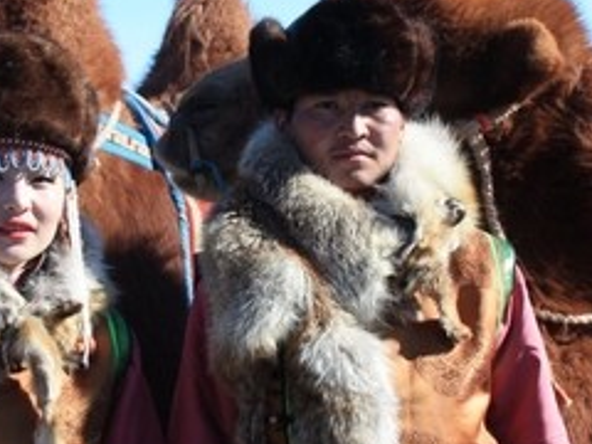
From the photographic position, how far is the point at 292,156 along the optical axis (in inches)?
110

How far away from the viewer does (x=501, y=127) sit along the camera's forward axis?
3.44 meters

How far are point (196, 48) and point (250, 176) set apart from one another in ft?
9.09

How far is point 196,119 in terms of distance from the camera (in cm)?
361

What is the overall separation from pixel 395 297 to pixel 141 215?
52.7 inches

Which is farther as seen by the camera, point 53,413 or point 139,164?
point 139,164

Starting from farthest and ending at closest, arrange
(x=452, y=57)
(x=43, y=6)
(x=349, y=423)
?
(x=43, y=6) → (x=452, y=57) → (x=349, y=423)

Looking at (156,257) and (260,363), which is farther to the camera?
(156,257)

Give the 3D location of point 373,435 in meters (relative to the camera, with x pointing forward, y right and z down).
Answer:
(2.56, 0.12, 0.34)

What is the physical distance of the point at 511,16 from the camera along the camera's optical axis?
3.45 metres

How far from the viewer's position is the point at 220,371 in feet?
8.71

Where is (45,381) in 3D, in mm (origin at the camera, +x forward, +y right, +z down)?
(2632, -411, 261)

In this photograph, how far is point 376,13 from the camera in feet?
9.27

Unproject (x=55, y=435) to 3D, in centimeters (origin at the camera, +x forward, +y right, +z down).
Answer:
(265, -40, 35)

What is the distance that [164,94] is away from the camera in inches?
213

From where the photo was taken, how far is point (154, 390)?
361 centimetres

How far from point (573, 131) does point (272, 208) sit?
0.95 meters

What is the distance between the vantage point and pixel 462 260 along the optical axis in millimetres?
2778

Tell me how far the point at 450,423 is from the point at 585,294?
0.83 m

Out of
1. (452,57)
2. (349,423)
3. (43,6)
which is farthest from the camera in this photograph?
(43,6)

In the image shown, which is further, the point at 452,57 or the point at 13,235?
the point at 452,57

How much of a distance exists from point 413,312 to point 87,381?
564 millimetres

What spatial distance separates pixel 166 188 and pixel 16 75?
3.92 feet
